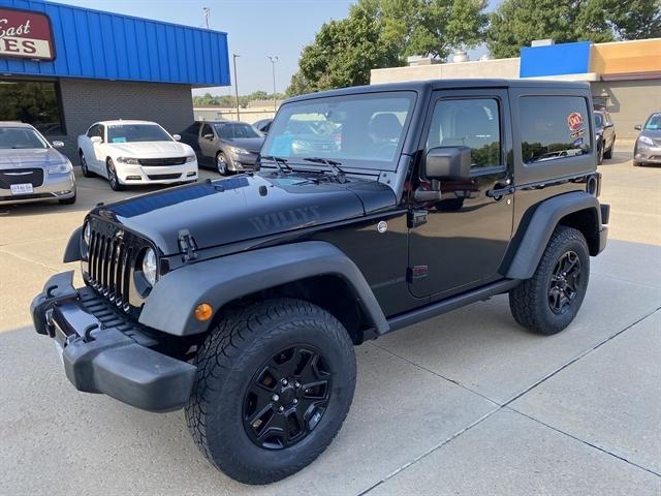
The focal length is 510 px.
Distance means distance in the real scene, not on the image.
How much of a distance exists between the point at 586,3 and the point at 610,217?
39.7 metres

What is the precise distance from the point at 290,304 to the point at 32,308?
1.49m

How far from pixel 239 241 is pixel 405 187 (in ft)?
3.30

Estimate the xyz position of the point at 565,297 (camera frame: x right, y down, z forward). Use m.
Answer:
(1.80, 0.38, 3.93)

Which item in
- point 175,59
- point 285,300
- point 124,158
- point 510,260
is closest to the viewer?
point 285,300

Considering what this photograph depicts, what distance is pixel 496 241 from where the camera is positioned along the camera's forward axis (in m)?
3.38

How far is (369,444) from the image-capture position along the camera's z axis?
2637mm

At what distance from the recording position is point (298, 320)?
2.29 meters

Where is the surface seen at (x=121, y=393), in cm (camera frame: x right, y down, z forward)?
(-81, 56, 199)

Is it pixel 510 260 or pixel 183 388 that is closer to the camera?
pixel 183 388

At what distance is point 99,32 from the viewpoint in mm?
15047

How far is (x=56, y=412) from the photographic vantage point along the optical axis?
9.69 feet

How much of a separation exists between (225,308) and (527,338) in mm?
2515

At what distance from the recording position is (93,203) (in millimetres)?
9688

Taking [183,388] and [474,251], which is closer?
[183,388]

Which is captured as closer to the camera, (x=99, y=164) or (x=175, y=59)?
(x=99, y=164)

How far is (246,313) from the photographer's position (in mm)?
2254

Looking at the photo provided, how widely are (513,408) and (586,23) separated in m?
45.2

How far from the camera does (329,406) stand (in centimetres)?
248

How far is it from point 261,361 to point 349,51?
3651 centimetres

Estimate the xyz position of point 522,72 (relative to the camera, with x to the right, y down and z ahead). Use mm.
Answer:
(10798, -9866, 28906)

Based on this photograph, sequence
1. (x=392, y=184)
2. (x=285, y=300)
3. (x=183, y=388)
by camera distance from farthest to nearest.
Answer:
(x=392, y=184) → (x=285, y=300) → (x=183, y=388)

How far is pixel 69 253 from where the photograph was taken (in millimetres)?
3184
